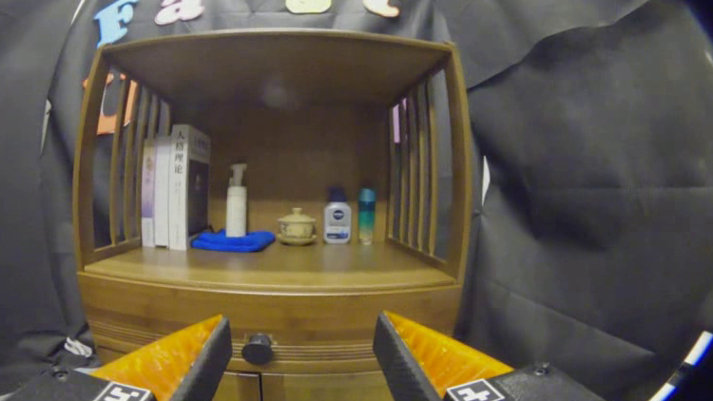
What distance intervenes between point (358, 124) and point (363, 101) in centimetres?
7.7

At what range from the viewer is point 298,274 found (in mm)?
438

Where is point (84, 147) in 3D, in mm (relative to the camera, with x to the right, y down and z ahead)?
(-386, -89, 304)

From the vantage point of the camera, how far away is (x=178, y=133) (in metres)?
0.516

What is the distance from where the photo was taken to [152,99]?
0.517 metres

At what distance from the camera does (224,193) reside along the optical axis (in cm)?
68.4

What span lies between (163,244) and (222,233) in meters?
0.158

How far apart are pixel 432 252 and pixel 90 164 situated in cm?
57.9

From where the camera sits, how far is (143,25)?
0.634m

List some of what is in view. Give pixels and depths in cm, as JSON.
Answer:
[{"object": "small lidded ceramic jar", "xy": [296, 225], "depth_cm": 65.0}, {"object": "folded blue cloth", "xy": [233, 244], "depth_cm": 55.5}, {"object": "slim teal bottle", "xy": [366, 215], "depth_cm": 71.9}, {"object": "round dark knob", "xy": [258, 348], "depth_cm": 32.3}, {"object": "countertop", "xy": [266, 268], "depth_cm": 45.6}, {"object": "white pump bottle", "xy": [237, 201], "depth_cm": 65.3}]

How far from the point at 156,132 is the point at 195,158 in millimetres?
119

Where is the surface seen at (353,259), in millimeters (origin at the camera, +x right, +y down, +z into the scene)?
(-4, 124, 550)

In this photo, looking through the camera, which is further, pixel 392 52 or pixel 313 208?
pixel 313 208

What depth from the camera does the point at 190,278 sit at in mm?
356

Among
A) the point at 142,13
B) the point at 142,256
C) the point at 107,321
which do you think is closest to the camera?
the point at 107,321

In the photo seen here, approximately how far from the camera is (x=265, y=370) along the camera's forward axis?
1.133ft

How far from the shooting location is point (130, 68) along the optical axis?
1.251ft

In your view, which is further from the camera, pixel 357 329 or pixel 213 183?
pixel 213 183
